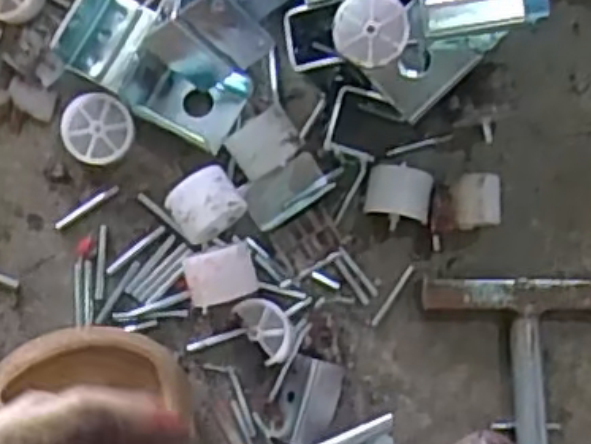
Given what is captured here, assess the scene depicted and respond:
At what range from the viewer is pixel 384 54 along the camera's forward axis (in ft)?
1.38

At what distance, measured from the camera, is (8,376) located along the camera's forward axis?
0.43 meters

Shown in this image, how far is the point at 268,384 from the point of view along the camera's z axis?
47.4cm

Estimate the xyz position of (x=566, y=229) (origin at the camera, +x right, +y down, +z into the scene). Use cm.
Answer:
(14.7, 0.4, 50.0)

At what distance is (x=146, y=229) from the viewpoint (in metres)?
0.48

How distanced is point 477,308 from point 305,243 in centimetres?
9.6

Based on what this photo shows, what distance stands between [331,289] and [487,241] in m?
0.09

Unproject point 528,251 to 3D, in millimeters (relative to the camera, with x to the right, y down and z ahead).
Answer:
(126, 16, 498)

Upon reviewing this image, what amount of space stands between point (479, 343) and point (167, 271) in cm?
17.0

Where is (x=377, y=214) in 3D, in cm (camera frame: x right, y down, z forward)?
(4.3, -0.4, 48.4)

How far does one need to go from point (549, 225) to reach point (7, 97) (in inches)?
11.58

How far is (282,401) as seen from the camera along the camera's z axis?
470 millimetres

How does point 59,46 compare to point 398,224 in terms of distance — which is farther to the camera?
point 398,224

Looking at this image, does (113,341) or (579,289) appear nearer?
(113,341)

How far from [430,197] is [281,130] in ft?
0.29

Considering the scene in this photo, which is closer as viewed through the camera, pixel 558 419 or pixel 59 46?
pixel 59 46

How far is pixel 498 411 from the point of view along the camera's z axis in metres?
0.49

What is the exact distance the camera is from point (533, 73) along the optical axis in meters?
0.51

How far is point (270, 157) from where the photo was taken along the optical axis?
1.481 feet

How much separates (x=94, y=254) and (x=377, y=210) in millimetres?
149

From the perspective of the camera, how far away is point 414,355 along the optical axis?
1.593ft
